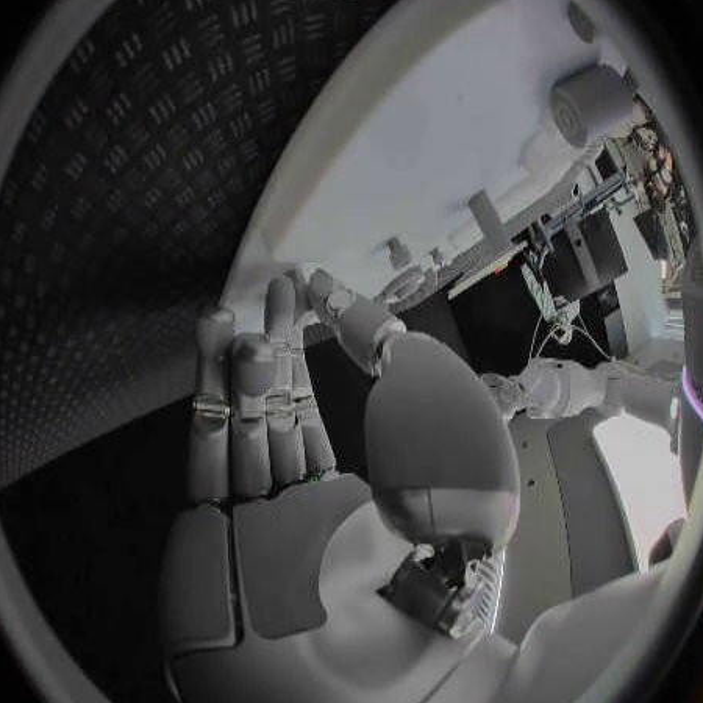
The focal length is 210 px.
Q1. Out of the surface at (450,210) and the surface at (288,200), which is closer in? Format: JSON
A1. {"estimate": "surface at (288,200)"}

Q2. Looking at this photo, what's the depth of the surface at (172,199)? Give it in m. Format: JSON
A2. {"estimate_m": 0.044}

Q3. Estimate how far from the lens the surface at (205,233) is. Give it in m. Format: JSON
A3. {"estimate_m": 0.064}

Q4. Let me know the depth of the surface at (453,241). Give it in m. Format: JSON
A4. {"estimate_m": 0.227}

